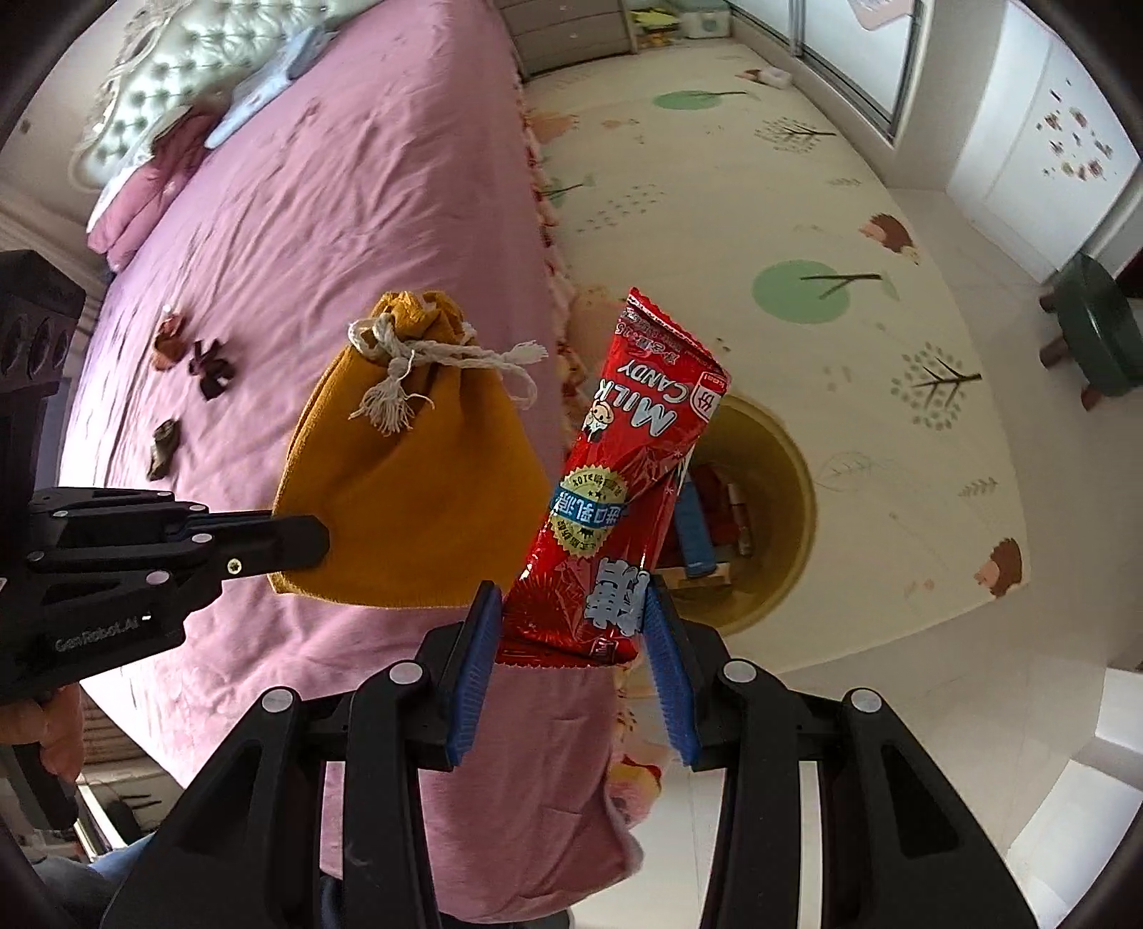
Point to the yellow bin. [786, 494]
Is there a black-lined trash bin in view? no
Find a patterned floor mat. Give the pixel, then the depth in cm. [822, 215], 71.7 centimeters
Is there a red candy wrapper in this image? yes
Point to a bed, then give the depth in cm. [301, 236], 35.9 centimeters
